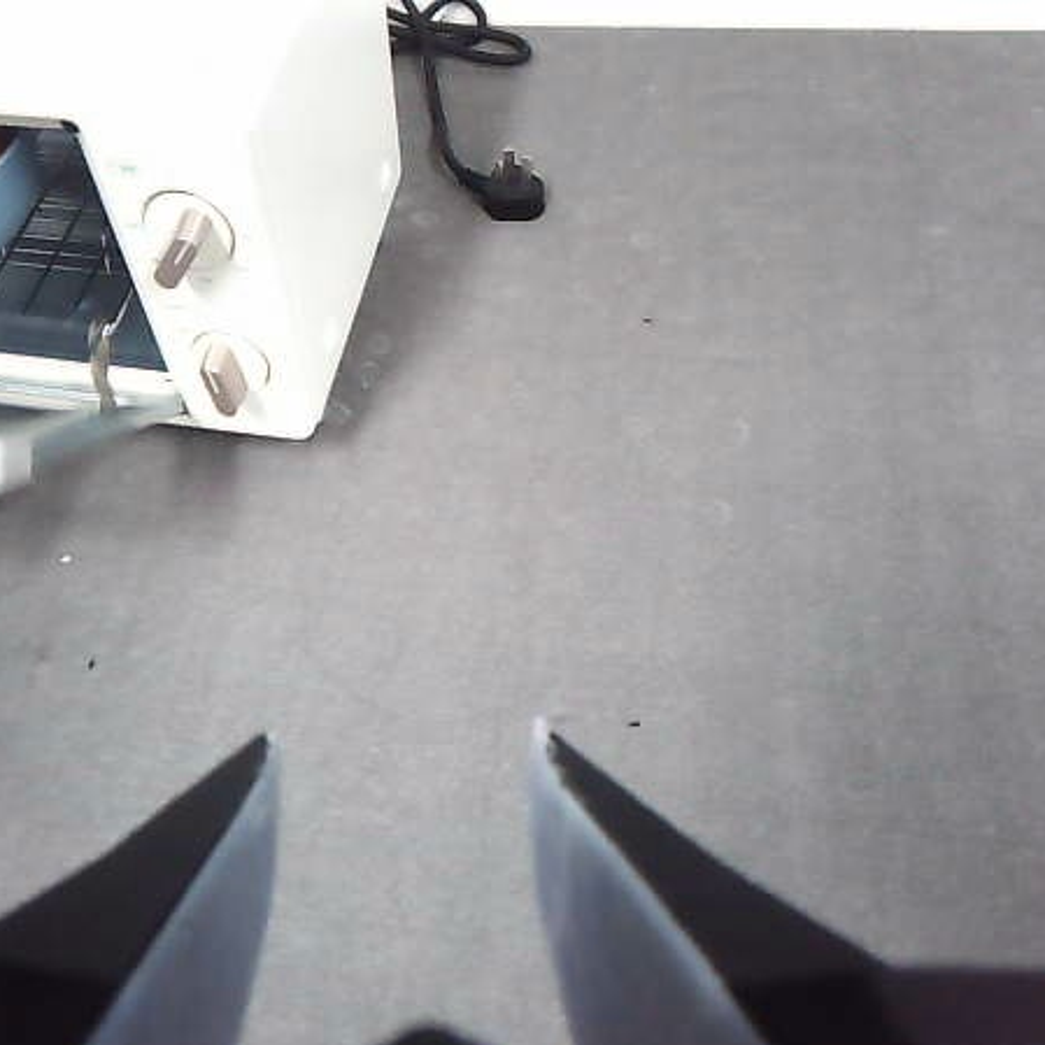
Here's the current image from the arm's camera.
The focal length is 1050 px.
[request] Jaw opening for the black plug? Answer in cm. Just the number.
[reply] 3.9
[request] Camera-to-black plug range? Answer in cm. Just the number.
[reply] 62.8
